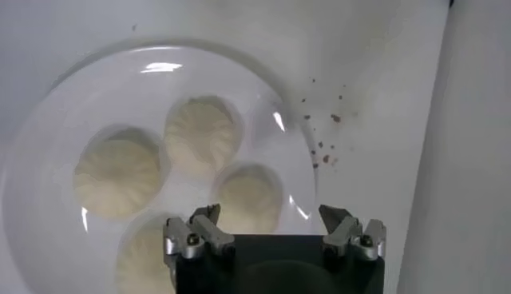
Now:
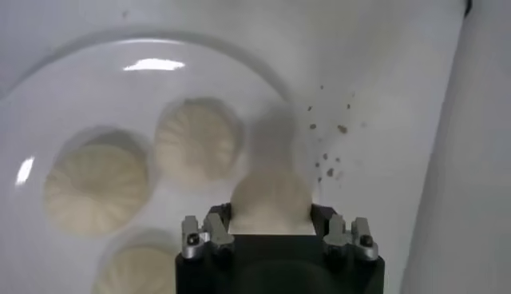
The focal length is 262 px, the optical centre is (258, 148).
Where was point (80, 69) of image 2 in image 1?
[99, 75]
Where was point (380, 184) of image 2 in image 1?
[375, 169]
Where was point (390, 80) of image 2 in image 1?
[381, 71]
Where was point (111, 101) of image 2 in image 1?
[126, 101]
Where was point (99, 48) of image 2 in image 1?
[114, 56]
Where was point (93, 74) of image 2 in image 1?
[109, 79]
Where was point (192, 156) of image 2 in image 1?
[197, 147]
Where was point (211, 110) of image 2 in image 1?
[213, 106]
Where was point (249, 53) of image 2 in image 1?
[245, 53]
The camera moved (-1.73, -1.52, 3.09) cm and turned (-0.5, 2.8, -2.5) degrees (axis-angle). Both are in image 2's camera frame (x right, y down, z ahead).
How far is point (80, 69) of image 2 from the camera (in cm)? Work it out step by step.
Match in image 1: (99, 75)
Lens distortion: small
Without the rotation = (99, 75) rotated by (0.5, -2.8, 2.5) degrees = (84, 63)
Shift in y = 63 - 69 = -6 px, too small to triangulate
Estimated depth ≈ 23.5 cm
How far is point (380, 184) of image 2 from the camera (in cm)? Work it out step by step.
Match in image 1: (375, 169)
Lens distortion: small
Without the rotation = (375, 169) rotated by (0.5, -2.8, 2.5) degrees = (359, 171)
Shift in x = 359 - 380 = -21 px
Pixels from centre = 359 - 258 = 101 px
Depth = (focal length × move right - pixels from centre × move ahead) / shift = (262 × (-1.73) - 101 × 3.09) / (-21) = (-453.26 - 312.09) / (-21) = -765.35 / (-21) = 36.4 cm
